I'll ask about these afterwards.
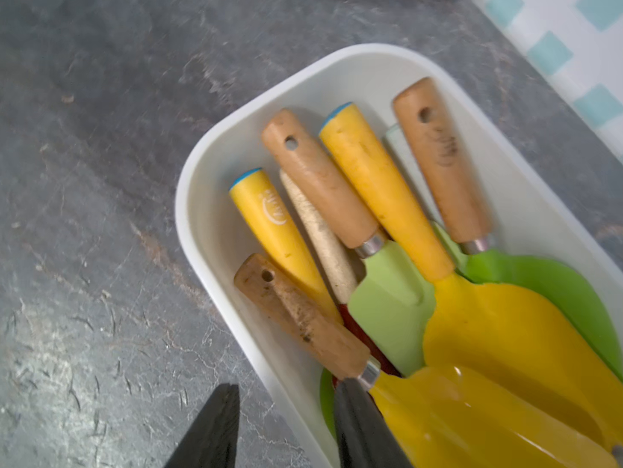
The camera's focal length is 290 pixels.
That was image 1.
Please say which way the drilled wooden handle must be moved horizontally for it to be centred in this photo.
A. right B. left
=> B
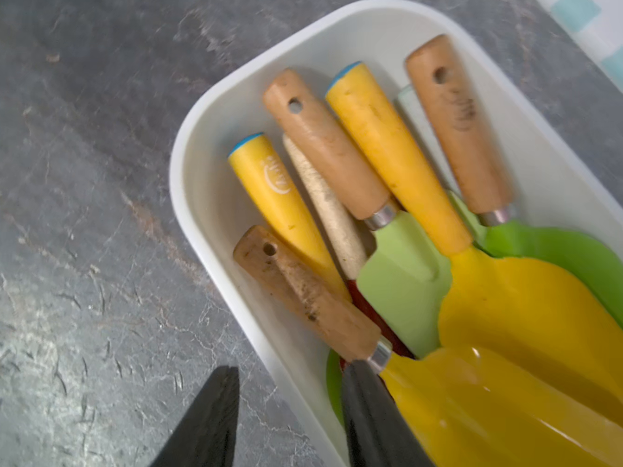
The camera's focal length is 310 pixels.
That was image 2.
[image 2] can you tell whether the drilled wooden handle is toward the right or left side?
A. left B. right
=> B
